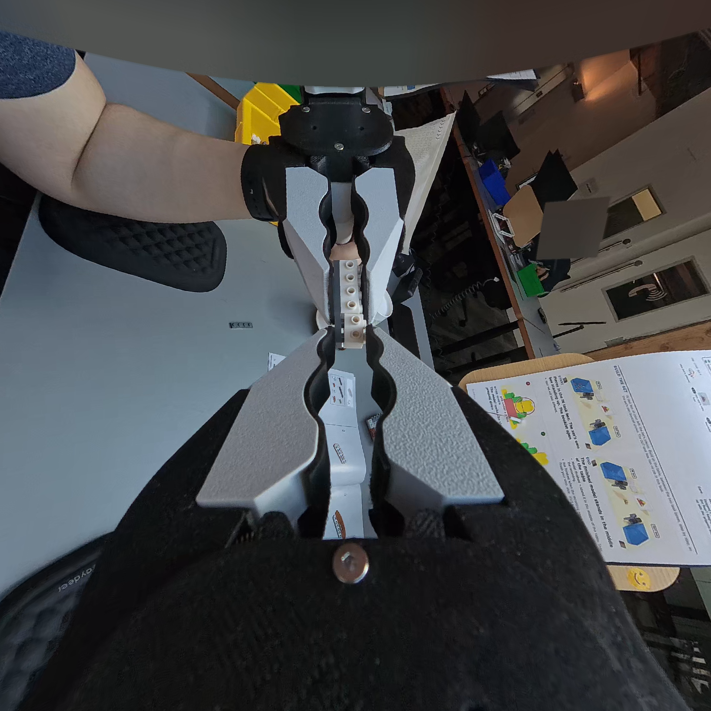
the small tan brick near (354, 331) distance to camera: 14.8 centimeters
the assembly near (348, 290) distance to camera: 15.4 centimeters
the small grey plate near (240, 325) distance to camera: 42.9 centimeters
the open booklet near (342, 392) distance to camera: 53.0 centimeters
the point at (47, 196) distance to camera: 30.4 centimeters
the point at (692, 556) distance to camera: 38.6 centimeters
